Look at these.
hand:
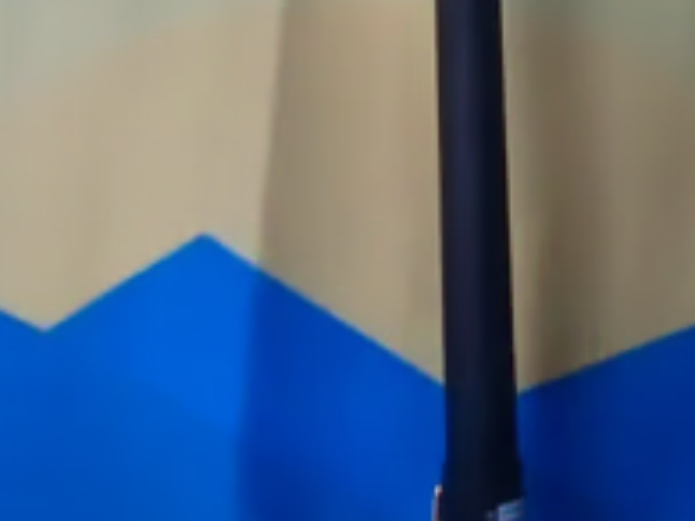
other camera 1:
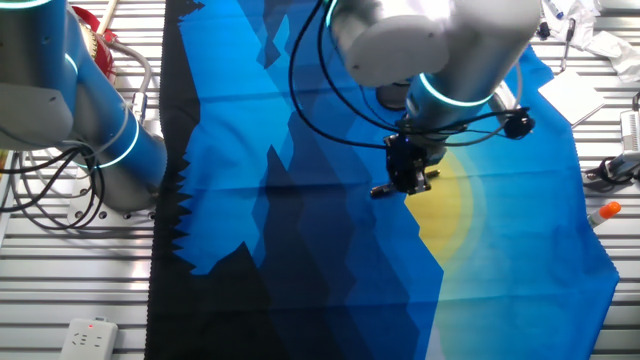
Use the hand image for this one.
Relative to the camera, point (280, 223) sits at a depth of 27 centimetres.
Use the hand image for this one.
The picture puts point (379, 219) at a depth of 28 centimetres.
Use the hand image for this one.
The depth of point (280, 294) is 28 centimetres.
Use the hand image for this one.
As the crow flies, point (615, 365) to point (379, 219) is 5 centimetres.
